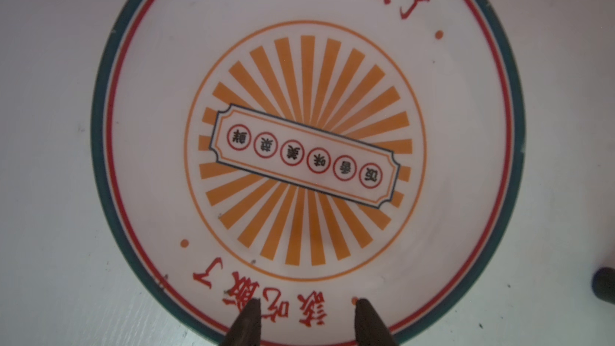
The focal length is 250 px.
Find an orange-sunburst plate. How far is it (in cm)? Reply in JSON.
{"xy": [306, 148], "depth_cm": 11.8}
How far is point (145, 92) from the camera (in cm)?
11.1
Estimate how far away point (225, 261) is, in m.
0.116
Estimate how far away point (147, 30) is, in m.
0.107
